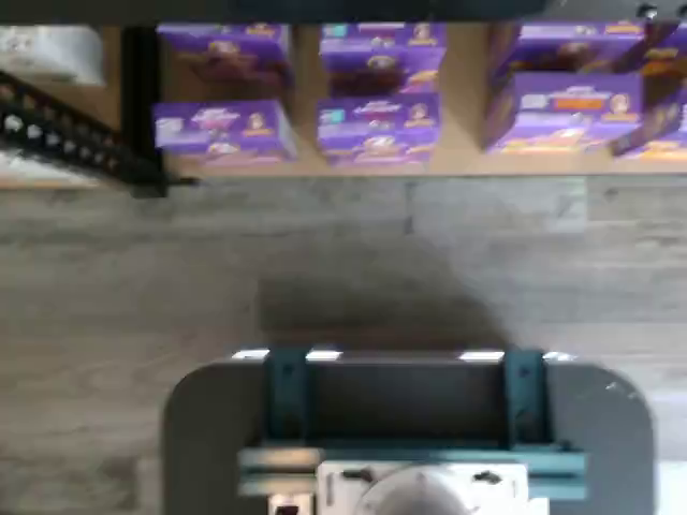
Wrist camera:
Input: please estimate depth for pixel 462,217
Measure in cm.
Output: About 100.4 centimetres from the camera.
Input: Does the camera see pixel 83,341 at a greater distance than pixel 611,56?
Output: Yes
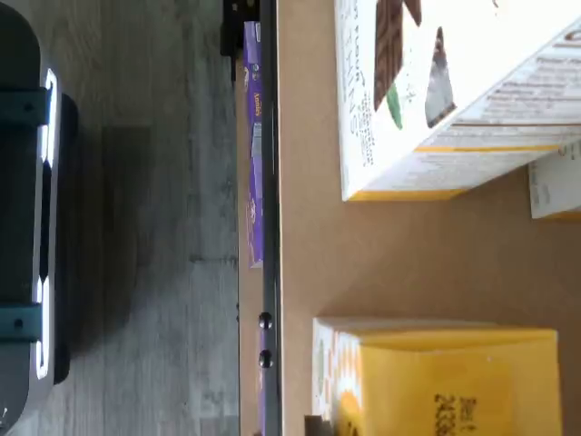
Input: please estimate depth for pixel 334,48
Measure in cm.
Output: About 27.0 centimetres from the camera.
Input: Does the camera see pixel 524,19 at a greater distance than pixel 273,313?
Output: No
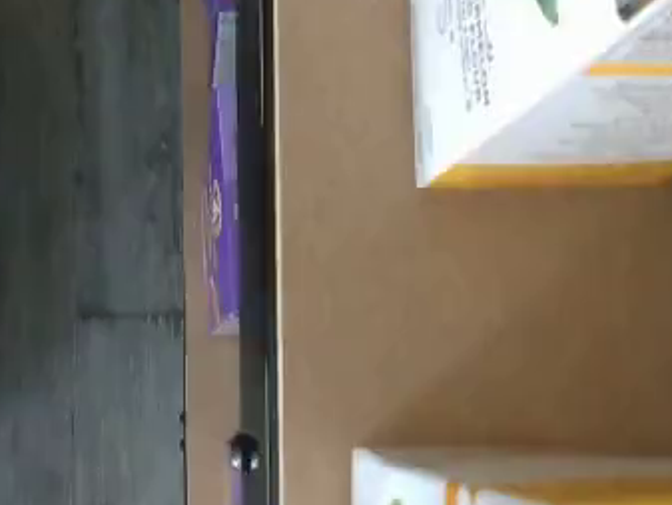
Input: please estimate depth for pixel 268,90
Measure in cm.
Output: About 26.6 centimetres from the camera.
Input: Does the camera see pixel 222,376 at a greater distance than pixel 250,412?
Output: Yes
